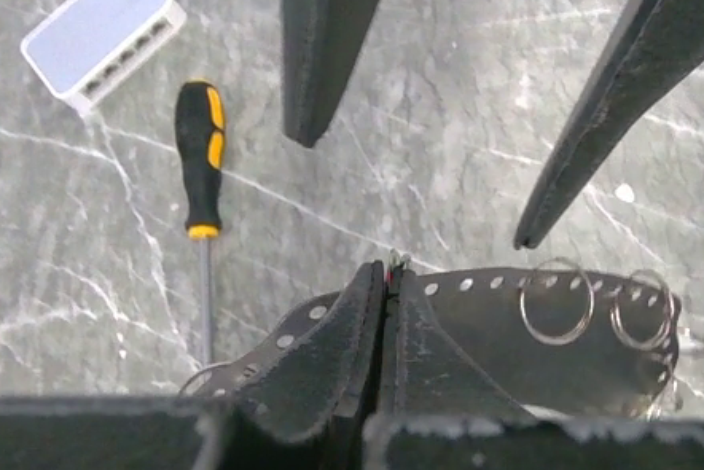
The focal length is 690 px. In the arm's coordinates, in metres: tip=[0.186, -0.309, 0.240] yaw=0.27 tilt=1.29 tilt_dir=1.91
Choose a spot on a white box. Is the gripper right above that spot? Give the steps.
White box: at (105, 32)
Where the gripper would land: (512, 398)
Offset right in the image: about -0.264 m
Offset up in the image: about 0.240 m
Image right, in the arm's axes = (cos(yaw), sin(yaw)) = (cos(0.27), sin(0.27)) = (0.964, 0.267)
Image up, in the arm's axes = (-sin(yaw), cos(yaw)) = (-0.267, 0.964)
Move = offset right * image right + offset up * image up = -0.264 * (0.964, 0.267) + 0.240 * (-0.267, 0.964) = (-0.319, 0.161) m
Goal = tip + move = (0.186, -0.309) + (-0.319, 0.161) = (-0.133, -0.148) m
Length of the move = sqrt((-0.319)^2 + 0.161^2) = 0.357 m
Lined up (within 0.02 m)? 0.357 >= 0.02, so no
